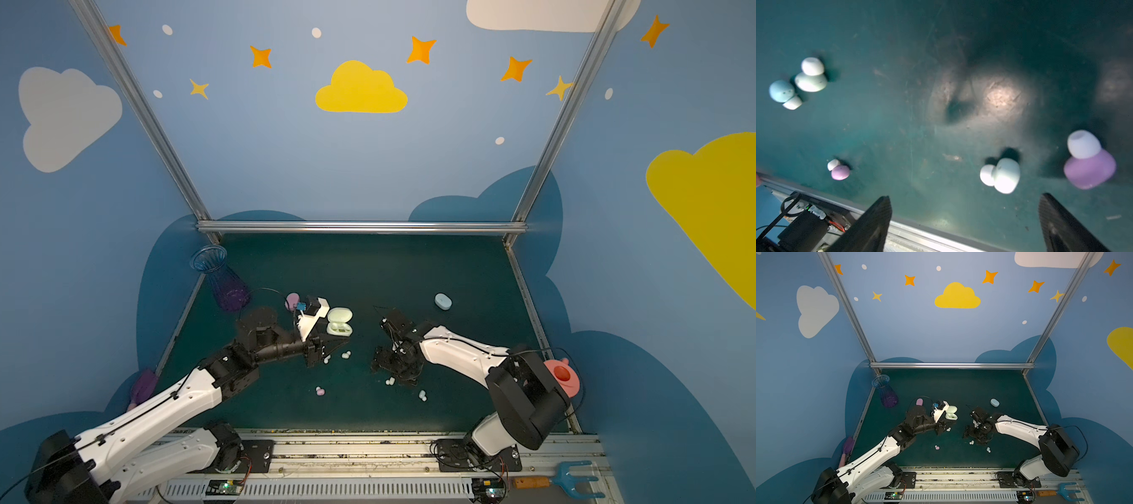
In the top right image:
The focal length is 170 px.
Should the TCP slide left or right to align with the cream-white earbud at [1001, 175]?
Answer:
right
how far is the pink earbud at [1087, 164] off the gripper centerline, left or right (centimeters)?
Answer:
right by 5.8 centimeters
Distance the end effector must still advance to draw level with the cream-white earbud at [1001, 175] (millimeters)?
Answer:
11 millimeters
